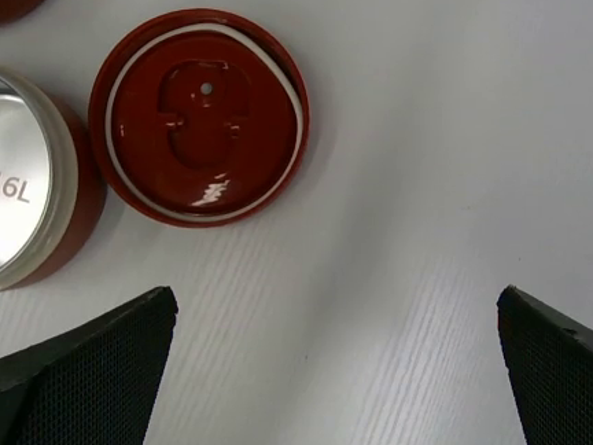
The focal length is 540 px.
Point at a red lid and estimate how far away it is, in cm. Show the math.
Location: (201, 105)
Edge pixels: (89, 118), (308, 118)
Span in the image = 308 - 89 = 219 px
Real span ≈ 11.5 cm
Distance = focal length · real span / span in the image = 540 · 11.5 / 219 = 28.4 cm
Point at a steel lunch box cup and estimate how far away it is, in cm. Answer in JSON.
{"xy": [6, 190], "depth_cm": 28.9}
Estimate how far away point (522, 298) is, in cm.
13.3
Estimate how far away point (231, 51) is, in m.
0.290
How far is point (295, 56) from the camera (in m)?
0.304
